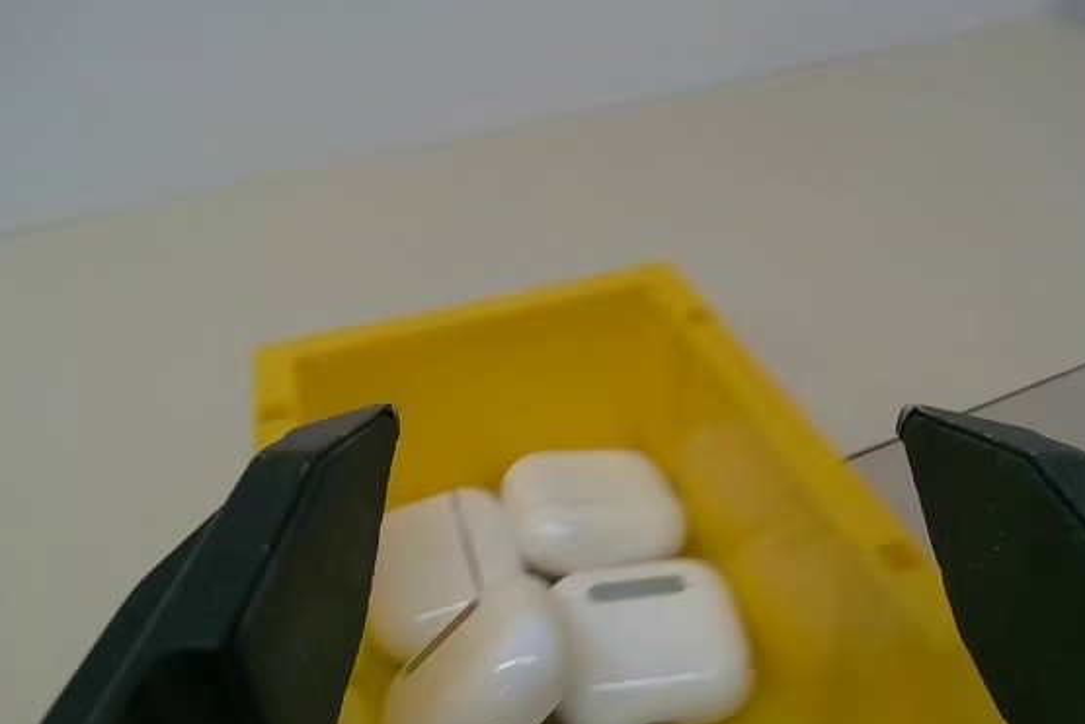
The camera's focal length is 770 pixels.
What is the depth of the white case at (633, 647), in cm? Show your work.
True size ≈ 4.3 cm
Opposite edges: (568, 653), (746, 638)
Size in pixels = √((746 − 568)² + (653 − 638)²) = 179 px
Depth = focal length × true size / size in pixels = 770 × 4.3 / 179 = 18.5 cm
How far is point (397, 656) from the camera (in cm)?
19.9
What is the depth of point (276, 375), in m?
0.197
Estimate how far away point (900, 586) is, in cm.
13.4
